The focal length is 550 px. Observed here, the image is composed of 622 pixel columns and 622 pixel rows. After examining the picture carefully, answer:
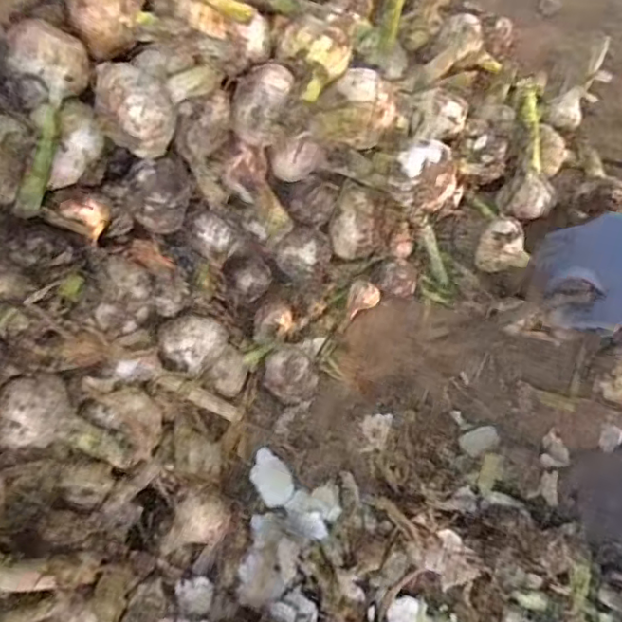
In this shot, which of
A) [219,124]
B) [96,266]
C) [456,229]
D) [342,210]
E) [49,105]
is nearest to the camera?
[49,105]

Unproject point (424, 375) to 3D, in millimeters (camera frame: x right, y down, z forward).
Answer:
(105, 59, 512)

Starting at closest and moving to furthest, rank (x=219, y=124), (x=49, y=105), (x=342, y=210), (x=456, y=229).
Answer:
1. (x=49, y=105)
2. (x=219, y=124)
3. (x=342, y=210)
4. (x=456, y=229)

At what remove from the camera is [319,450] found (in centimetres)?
48.6

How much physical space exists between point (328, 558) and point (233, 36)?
0.41m

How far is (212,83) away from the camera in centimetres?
37.4

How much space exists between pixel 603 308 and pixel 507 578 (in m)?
0.21

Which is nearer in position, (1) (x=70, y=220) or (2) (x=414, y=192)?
(1) (x=70, y=220)

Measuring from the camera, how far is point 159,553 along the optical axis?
39.6 centimetres

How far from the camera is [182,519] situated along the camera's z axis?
396mm

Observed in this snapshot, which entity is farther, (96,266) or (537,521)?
(537,521)

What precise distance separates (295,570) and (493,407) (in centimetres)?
22.2

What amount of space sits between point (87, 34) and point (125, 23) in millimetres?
26

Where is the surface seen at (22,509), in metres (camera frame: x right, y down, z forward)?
(-0.194, 0.133, 0.370)

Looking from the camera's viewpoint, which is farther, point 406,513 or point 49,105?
point 406,513

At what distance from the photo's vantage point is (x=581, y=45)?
670 millimetres

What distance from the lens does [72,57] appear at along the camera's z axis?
33.5cm

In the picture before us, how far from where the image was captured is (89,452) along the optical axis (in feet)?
1.24

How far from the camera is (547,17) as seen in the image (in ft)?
2.27

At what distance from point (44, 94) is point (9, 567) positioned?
284 mm

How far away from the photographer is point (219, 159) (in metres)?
0.44

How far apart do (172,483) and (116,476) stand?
1.80 inches

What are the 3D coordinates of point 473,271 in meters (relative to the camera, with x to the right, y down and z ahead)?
(0.160, -0.039, 0.544)
